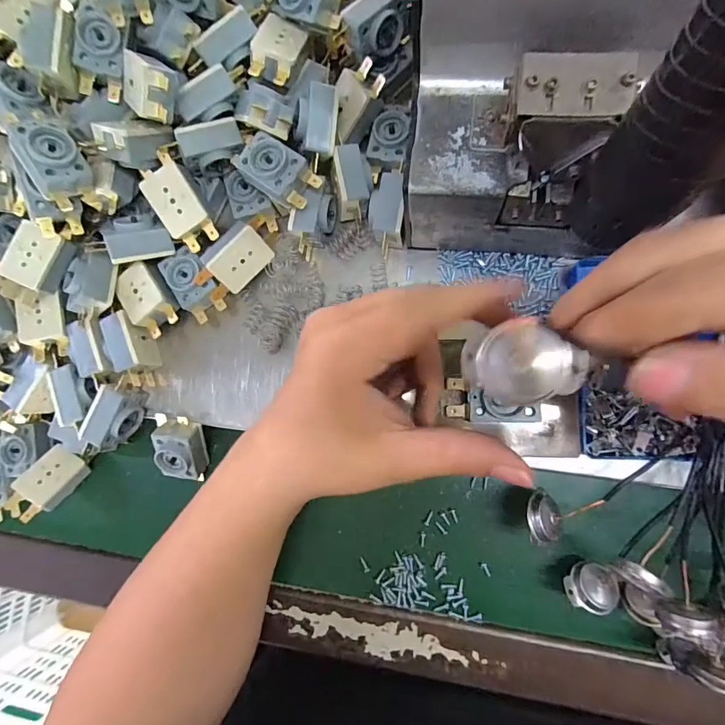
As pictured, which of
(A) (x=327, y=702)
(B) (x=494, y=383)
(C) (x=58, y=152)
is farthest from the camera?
(A) (x=327, y=702)

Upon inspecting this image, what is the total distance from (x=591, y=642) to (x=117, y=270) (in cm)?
37.7

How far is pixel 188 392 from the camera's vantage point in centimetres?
28.6

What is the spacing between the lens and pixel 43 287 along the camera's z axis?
26.4 cm

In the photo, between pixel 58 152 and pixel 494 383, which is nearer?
pixel 494 383

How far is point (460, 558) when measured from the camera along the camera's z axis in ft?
0.90

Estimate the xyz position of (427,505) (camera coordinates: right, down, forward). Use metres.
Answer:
(0.043, 0.094, 0.279)

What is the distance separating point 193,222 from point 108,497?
215 mm

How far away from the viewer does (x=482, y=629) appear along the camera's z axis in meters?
0.27

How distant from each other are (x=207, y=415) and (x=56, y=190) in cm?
15.4

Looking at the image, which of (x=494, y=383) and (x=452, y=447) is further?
(x=452, y=447)

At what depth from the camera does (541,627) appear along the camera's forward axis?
266 millimetres

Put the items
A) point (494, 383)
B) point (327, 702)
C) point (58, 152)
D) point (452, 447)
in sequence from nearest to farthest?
point (494, 383) < point (452, 447) < point (58, 152) < point (327, 702)

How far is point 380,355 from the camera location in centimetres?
17.0

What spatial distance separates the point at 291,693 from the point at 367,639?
5.6 centimetres

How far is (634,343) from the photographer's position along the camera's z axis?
0.12m

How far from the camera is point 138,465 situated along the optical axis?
0.32m

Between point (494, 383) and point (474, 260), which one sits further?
point (474, 260)

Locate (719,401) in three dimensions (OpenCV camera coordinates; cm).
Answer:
(10.2, 1.1, 12.2)

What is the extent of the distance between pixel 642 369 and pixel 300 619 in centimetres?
26.0

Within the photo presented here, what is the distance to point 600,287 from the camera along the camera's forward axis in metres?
0.13

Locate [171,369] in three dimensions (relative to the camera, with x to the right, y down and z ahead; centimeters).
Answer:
(-13.0, 0.5, 29.0)

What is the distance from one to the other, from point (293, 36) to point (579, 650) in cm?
40.9
